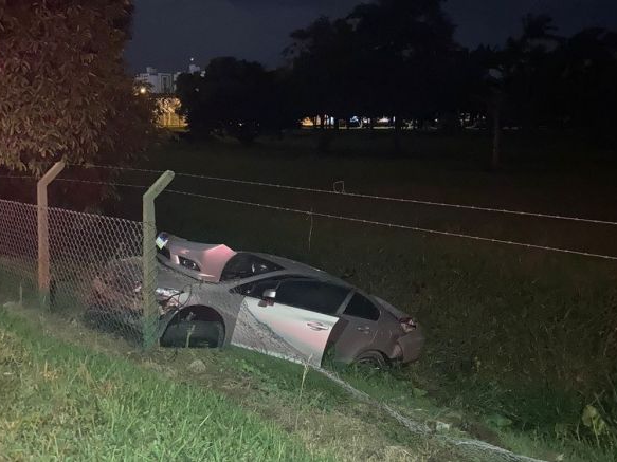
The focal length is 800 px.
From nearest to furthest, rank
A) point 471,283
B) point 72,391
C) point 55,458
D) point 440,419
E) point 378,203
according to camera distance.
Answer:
point 55,458 < point 72,391 < point 440,419 < point 471,283 < point 378,203

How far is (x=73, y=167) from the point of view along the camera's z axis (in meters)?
10.9

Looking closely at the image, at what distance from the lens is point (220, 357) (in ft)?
18.7

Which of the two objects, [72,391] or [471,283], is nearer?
[72,391]

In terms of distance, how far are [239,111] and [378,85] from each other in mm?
15744

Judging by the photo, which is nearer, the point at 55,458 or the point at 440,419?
the point at 55,458

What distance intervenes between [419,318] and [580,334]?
234cm

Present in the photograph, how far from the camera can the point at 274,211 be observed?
57.1 ft

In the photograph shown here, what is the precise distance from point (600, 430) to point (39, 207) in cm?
488

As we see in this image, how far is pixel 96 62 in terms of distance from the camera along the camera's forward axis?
8.25m

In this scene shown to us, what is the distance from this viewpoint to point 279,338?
7.43 metres

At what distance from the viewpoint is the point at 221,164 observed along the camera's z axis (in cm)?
3306

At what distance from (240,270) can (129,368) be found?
4.18 m

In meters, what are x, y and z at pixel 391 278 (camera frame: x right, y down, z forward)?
(1.13, 0.65, 10.94)

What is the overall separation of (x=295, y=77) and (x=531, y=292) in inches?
1551

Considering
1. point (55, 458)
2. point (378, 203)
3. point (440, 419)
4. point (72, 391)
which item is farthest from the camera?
point (378, 203)

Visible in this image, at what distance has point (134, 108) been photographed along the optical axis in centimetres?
1033

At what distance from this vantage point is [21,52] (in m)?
7.45

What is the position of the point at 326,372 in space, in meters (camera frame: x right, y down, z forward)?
(0.14, 1.07, 6.02)

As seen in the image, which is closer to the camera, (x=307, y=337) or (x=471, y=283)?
(x=307, y=337)

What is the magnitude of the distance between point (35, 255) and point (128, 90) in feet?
8.30

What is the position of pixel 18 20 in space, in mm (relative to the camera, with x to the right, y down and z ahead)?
(-2643, -1919, 7303)

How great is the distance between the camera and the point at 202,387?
186 inches
